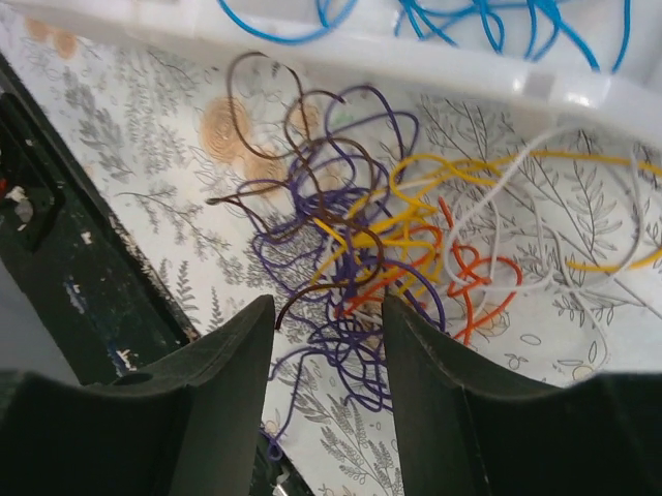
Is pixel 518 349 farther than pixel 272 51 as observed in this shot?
Yes

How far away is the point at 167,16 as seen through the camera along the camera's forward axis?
159 mm

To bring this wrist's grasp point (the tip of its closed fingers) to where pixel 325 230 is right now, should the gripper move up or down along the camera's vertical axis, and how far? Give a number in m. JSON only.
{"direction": "up", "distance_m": 0.031}

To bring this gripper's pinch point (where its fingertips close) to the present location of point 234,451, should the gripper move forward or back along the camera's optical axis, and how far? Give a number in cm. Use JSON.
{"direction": "back", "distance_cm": 6.1}

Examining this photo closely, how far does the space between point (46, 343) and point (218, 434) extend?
37.7cm

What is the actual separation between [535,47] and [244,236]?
17.9 centimetres

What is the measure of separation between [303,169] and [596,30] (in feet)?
0.476

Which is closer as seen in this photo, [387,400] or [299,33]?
[299,33]

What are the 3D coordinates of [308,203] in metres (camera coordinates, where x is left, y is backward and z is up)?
(0.012, -0.223, 0.027)

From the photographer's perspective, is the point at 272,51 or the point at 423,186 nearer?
the point at 272,51

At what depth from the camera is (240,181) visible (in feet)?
0.814

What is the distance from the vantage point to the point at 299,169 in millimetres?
229

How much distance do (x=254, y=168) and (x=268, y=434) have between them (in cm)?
16.7

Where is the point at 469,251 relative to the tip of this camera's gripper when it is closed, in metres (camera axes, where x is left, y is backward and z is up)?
(-0.067, -0.043, 0.020)

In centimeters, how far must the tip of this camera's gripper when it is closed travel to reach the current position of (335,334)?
8.4

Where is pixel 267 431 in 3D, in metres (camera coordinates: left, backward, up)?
(0.041, -0.258, -0.114)

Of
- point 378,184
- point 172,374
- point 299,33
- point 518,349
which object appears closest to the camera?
point 172,374

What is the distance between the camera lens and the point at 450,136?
0.191 m

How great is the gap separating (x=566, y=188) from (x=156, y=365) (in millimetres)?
170

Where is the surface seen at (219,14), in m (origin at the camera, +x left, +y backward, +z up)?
(0.041, -0.146, 0.086)

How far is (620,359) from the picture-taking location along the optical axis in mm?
169

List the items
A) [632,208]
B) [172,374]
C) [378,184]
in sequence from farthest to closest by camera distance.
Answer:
[378,184]
[632,208]
[172,374]

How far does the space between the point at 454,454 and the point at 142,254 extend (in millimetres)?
292

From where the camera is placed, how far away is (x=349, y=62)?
129 millimetres

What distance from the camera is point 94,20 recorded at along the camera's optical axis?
18.5 cm

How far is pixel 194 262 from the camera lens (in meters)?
0.272

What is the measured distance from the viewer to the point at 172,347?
0.296 metres
